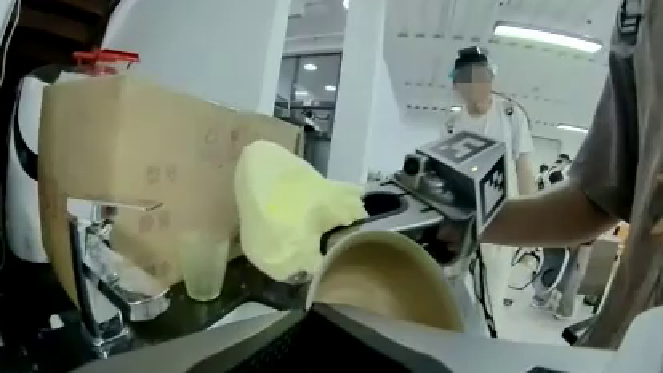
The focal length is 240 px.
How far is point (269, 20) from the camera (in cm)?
81.8
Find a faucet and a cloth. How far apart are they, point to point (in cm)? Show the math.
Faucet: pixel (133, 295), depth ≈ 15.7 cm
Cloth: pixel (287, 204), depth ≈ 14.1 cm
Difference across the image ≈ 15.1 cm
Depth difference = 15.7 - 14.1 = 1.6 cm
Total distance = sqrt(difference across the image^2 + depth difference^2) = sqrt(15.1^2 + 1.6^2) = 15.2 cm
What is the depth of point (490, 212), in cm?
19.4
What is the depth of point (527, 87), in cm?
277.0
